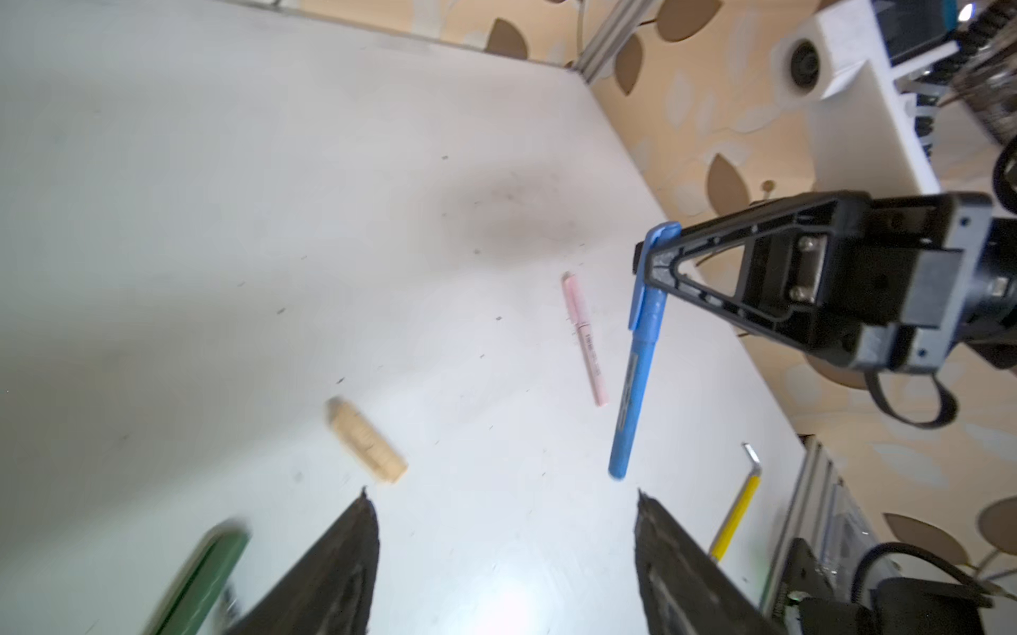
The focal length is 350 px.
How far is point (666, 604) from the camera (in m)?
0.076
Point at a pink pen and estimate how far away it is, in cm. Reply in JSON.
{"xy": [570, 283], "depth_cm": 39.1}
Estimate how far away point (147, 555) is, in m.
0.166
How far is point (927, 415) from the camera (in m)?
0.491
